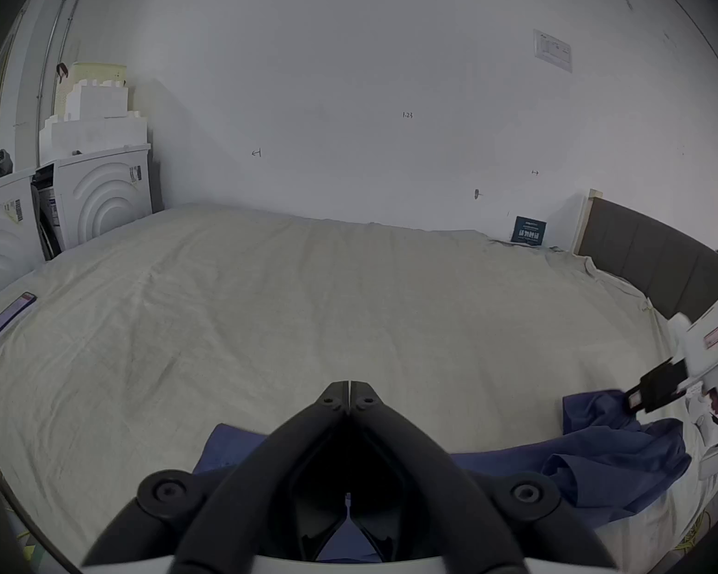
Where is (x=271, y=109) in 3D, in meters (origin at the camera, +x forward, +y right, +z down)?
(0.914, -0.377, -0.768)

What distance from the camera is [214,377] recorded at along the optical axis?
29.5cm

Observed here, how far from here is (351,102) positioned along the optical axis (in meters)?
0.887

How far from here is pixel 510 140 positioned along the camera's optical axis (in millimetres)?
883

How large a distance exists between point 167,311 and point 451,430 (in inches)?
18.90

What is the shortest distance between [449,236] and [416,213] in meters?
0.195

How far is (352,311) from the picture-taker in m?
0.462

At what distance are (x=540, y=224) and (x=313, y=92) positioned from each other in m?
1.185

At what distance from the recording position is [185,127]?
3.122 ft

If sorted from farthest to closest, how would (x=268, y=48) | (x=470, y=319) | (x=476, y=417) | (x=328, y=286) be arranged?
(x=268, y=48) > (x=328, y=286) > (x=470, y=319) > (x=476, y=417)

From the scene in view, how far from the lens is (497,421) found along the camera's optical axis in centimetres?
28.1

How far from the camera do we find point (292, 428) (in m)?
0.075

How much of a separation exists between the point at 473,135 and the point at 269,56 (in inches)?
37.39

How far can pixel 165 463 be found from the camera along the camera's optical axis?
0.179 metres

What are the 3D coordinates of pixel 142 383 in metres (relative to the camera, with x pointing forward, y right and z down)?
(0.253, -0.283, 0.134)

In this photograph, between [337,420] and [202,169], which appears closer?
[337,420]

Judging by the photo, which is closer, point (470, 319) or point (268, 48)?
point (470, 319)

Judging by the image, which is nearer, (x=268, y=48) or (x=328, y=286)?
(x=328, y=286)

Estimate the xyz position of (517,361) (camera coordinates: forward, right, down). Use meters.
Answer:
(0.377, 0.264, 0.127)

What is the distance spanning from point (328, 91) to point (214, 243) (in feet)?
2.522

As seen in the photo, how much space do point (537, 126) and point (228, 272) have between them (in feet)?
4.283

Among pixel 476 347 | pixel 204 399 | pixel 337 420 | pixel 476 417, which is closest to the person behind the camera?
pixel 337 420

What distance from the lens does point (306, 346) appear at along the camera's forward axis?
1.226 feet
